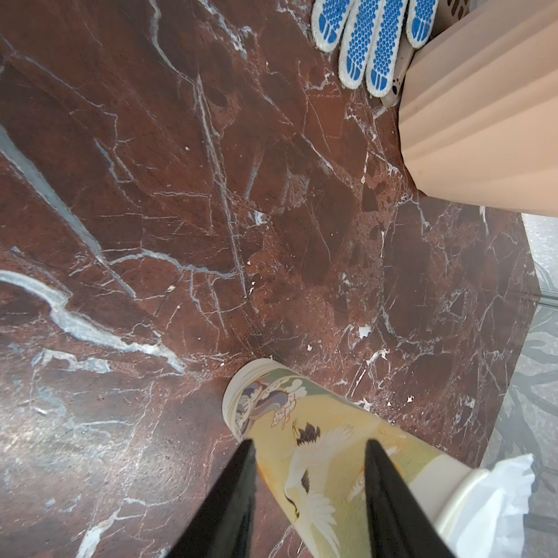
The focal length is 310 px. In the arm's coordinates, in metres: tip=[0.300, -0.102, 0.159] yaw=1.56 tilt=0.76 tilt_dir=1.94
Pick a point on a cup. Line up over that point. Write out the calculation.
Cup: at (309, 433)
Spot straight below the gripper: (158, 324)
Offset right in the image ≈ 0.046 m
Offset up in the image ≈ -0.046 m
Image right, in the arm's axes = (cos(yaw), sin(yaw)) = (cos(1.56), sin(1.56)) = (0.011, 1.000)
Image up, in the arm's axes = (-sin(yaw), cos(yaw)) = (-1.000, 0.011)
Move = offset right × image right + offset up × image up = 0.046 × (0.011, 1.000) + (-0.046) × (-1.000, 0.011) = (0.047, 0.045) m
Target = tip + move = (0.300, -0.102) + (0.047, 0.045) = (0.347, -0.057) m
Distance to move = √(0.047² + 0.045²) = 0.065 m
Already lined up (within 0.02 m)? 0.065 ≥ 0.02, so no
